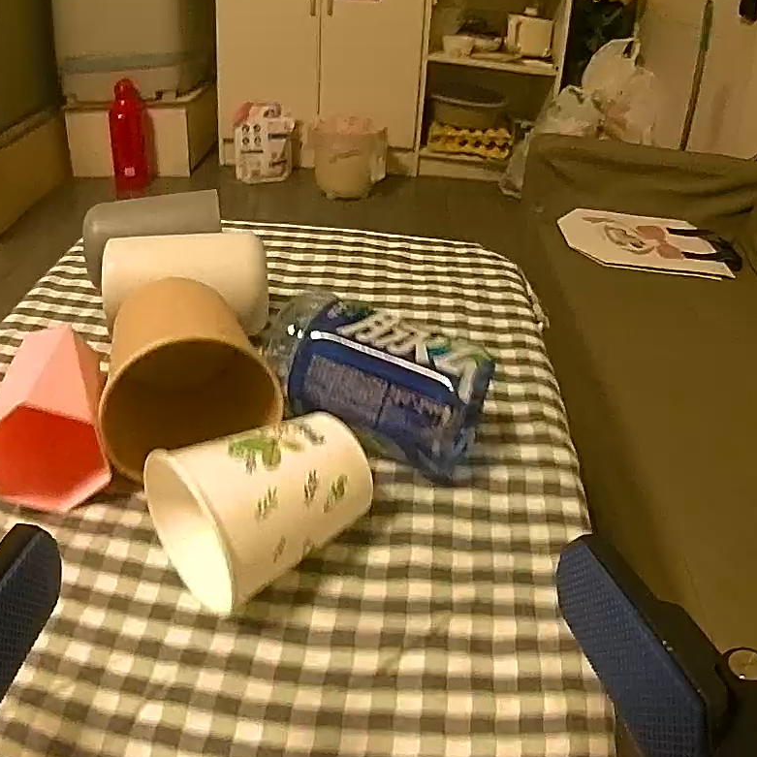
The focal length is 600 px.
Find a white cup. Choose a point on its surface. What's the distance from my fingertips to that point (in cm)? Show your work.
Where the fingertips would meet: at (317, 523), depth: about 12.9 cm
White cup: at (239, 506), depth: about 21.0 cm
Forward = object depth - fingertip depth = 21.0 - 12.9 = 8.1 cm
Right of the fingertips: about -2.7 cm
Down from the fingertips: about 1.7 cm
Straight-line distance = sqrt(forward^2 + right^2 + down^2) = sqrt(8.1^2 + (-2.7)^2 + 1.7^2) = 8.7 cm
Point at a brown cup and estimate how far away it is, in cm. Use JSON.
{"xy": [185, 375], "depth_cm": 31.7}
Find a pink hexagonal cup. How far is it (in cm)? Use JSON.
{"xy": [40, 450], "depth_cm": 25.8}
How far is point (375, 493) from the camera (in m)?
0.288
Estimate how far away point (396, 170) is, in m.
1.987
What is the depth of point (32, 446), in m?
0.254
